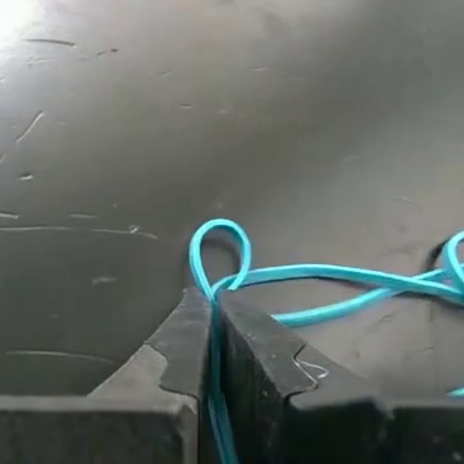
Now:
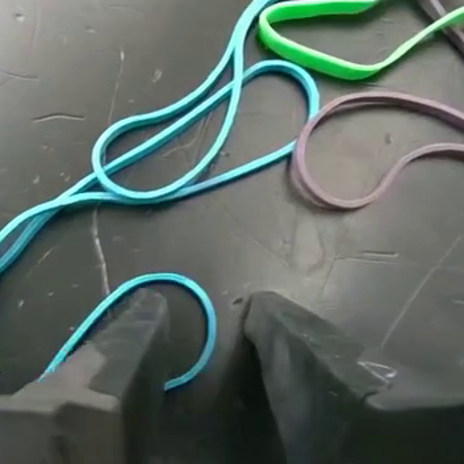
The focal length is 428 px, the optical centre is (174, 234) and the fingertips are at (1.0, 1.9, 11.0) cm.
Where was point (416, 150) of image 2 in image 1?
out of view
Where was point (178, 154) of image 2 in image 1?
out of view
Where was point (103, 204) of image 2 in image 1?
[441, 297]
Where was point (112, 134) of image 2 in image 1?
[462, 238]
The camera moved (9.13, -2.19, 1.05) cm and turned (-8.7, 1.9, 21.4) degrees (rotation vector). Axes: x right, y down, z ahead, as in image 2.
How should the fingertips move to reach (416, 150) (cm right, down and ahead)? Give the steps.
Match in image 1: out of view, so can't triangulate
Estimated depth ≈ 11.6 cm
Right of the camera = (x - centre x) * depth / focal length = (416 - 174) * 11.6 / 428 = 6.6 cm
Down from the camera = (y - centre y) * depth / focal length = (150 - 234) * 11.6 / 428 = -2.3 cm
From the fingertips = (right, down, depth) - fingertips = (6.6, -2.3, 11.6) - (1.0, 1.9, 11.0) = (5.6, -4.2, 0.6) cm
Between the fingers? no
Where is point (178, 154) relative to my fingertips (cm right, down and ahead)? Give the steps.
Match in image 1: out of view, so can't triangulate
Estimated depth ≈ 11.6 cm
Right of the camera = (x - centre x) * depth / focal length = (178 - 174) * 11.6 / 428 = 0.1 cm
Down from the camera = (y - centre y) * depth / focal length = (154 - 234) * 11.6 / 428 = -2.2 cm
From the fingertips = (right, down, depth) - fingertips = (0.1, -2.2, 11.6) - (1.0, 1.9, 11.0) = (-0.9, -4.1, 0.6) cm
Between the fingers? no
